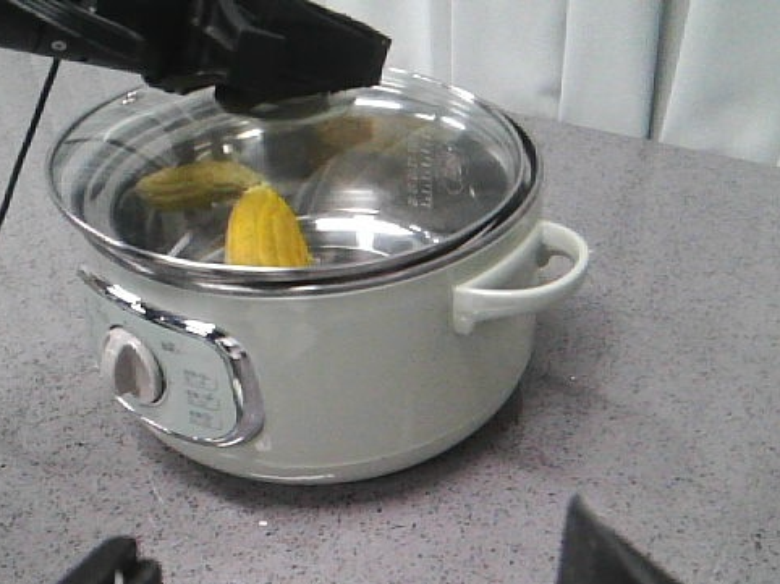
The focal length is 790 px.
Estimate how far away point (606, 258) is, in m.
0.573
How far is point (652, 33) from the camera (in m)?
0.656
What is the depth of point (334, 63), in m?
0.366
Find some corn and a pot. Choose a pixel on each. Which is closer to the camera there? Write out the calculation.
Corn: at (266, 232), depth ≈ 44.7 cm
Pot: at (326, 380), depth ≈ 35.0 cm
Depths: 35.0 < 44.7
Closer to the camera: pot
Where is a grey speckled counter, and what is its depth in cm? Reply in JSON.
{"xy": [392, 568], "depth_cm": 37.9}
